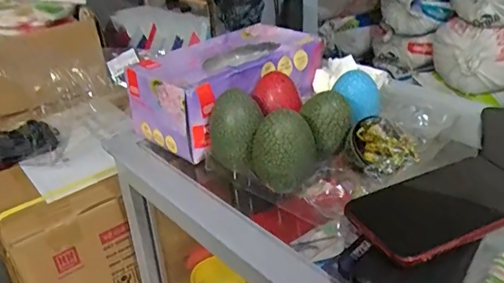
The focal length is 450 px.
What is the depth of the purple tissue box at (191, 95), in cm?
59.2
